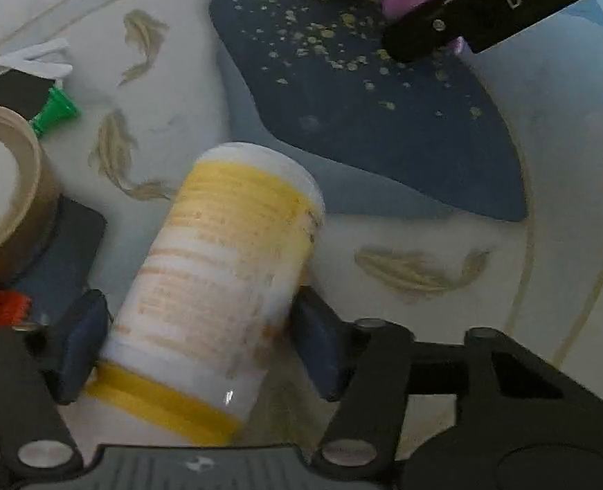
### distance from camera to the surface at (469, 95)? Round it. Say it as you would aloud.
nine inches

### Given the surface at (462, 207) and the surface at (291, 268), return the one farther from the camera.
the surface at (462, 207)

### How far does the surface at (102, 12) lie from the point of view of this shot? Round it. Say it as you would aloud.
nine inches

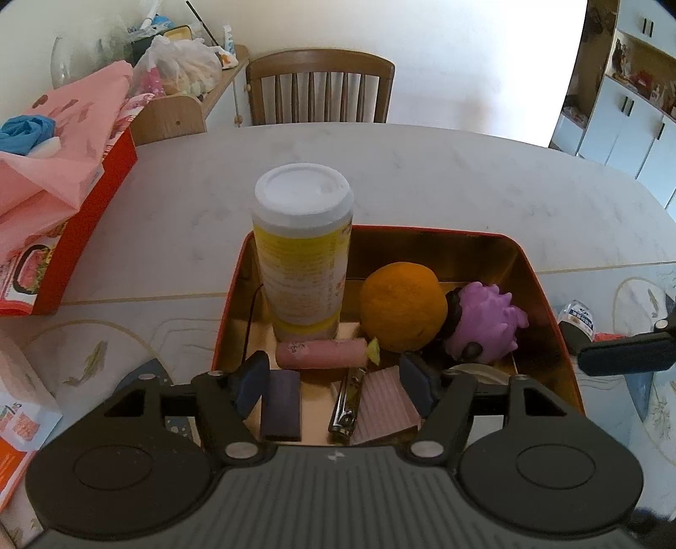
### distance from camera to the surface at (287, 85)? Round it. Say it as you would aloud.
thirty-three inches

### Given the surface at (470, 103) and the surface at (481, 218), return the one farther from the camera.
the surface at (470, 103)

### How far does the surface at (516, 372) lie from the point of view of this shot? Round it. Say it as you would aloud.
seven inches

